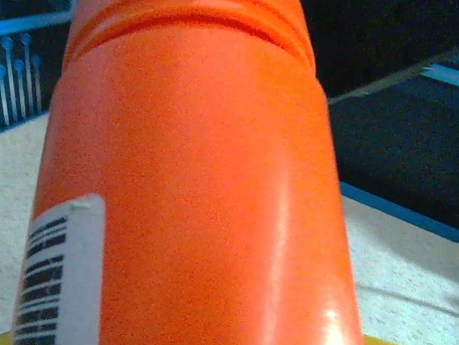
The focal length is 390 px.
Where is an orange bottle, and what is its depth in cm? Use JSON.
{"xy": [189, 134], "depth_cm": 5.1}
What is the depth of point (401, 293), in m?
0.48
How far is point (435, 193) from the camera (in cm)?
62.2
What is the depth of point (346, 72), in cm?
15.5
